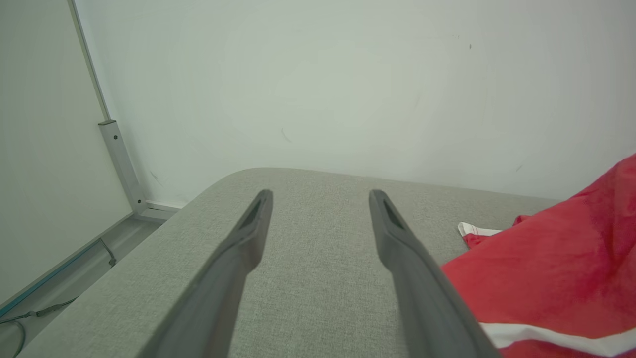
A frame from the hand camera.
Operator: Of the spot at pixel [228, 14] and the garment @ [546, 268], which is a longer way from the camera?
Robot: spot at pixel [228, 14]
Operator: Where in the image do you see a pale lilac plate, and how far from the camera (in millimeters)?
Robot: Not in frame.
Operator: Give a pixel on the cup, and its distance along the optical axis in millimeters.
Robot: Not in the image.
